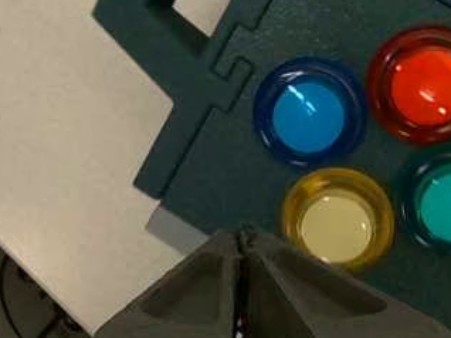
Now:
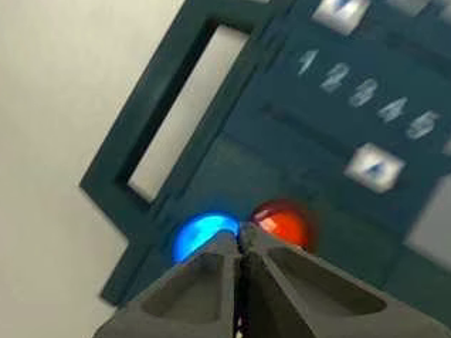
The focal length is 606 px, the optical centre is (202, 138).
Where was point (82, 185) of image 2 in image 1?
[97, 12]
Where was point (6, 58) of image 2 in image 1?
out of view
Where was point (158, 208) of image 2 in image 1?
[220, 45]
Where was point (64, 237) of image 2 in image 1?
[88, 95]
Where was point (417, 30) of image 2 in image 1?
out of view
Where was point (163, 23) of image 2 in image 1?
out of view
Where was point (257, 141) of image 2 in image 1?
out of view
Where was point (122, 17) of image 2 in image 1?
out of view
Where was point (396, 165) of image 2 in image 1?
out of view
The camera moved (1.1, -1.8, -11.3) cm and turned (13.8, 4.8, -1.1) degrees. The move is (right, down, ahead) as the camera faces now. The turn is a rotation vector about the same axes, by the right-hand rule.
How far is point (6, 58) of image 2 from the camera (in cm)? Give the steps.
Match in image 1: out of view, so can't triangulate
Depth ~ 40.1 cm
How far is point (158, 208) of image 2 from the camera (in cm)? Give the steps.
Match in image 1: (220, 45)
Lens distortion: small
Corrected for the turn = (220, 45) rotated by (-13.8, -4.8, 1.1) degrees = (169, 192)
Parallax in y = 192 - 208 = -16 px
Pixels from centre = 192 - 138 = 54 px
Depth = (focal length * move down - pixels from centre * move ahead) / parallax = (606 * (-1.8) - 54 * (-11.3)) / (-16) = (-1090.8 - (-610.2)) / (-16) = -480.6 / (-16) = 30.0 cm
